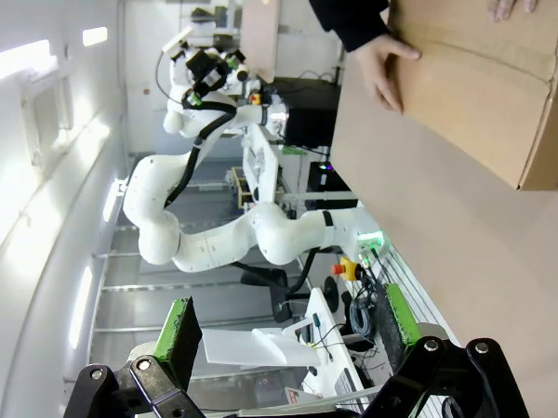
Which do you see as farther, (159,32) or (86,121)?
(159,32)

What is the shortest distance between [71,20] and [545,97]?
399.7cm

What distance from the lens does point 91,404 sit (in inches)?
2.96

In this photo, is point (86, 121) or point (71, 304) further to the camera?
point (86, 121)

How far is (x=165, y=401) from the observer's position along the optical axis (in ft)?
0.252

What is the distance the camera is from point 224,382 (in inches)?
109.93

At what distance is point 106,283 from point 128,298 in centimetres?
37.7

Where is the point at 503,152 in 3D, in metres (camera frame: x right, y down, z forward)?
(0.247, -0.064, 0.313)

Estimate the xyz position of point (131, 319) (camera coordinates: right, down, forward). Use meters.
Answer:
(-1.466, 1.089, 3.029)

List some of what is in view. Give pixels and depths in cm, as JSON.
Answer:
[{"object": "box", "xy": [476, 83], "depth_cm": 33.1}]

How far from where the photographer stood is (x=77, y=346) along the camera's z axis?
2.468 metres

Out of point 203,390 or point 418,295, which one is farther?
point 203,390

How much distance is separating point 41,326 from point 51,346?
0.679ft

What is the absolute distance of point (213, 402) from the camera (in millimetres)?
2604

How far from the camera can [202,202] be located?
199.80 inches

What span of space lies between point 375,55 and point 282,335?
106.7cm

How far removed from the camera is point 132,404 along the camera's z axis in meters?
0.089

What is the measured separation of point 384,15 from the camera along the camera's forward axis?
67.6cm
